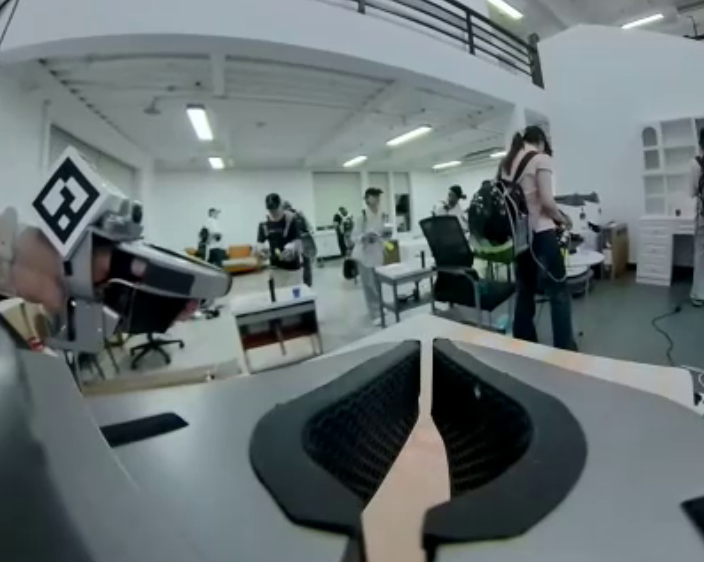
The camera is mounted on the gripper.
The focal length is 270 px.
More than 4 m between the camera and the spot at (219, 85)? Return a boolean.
False
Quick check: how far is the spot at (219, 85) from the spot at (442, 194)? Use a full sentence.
The Euclidean distance from the spot at (219, 85) to the spot at (442, 194) measures 4.61 m.
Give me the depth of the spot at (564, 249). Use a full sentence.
The camera sees the spot at (564, 249) at a depth of 1.16 m.
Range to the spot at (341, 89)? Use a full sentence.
The spot at (341, 89) sits 2.74 m from the camera.
